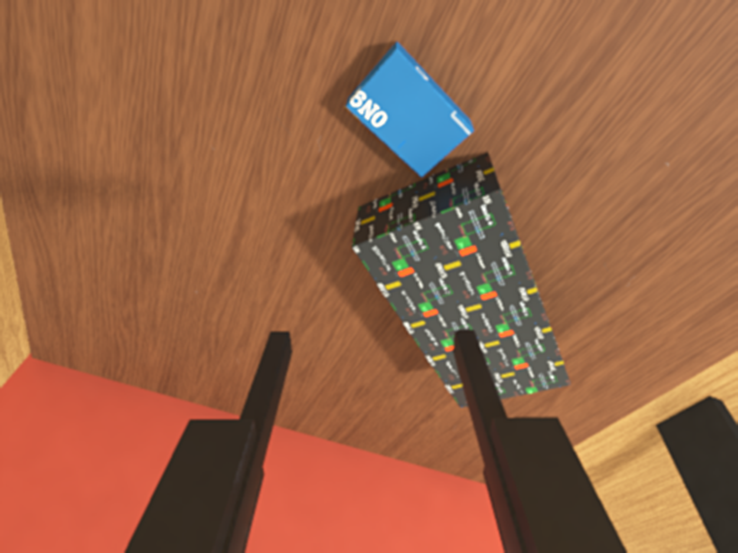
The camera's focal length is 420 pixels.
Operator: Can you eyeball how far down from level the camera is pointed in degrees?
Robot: 49
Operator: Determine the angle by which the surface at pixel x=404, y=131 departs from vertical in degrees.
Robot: 90
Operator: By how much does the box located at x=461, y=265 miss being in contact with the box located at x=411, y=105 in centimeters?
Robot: 1.1
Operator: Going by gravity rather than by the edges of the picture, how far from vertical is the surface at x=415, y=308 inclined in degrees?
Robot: 90
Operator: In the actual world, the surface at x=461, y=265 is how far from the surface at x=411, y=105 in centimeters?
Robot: 12.1
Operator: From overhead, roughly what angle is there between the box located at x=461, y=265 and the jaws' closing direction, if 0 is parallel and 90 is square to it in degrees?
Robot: 63
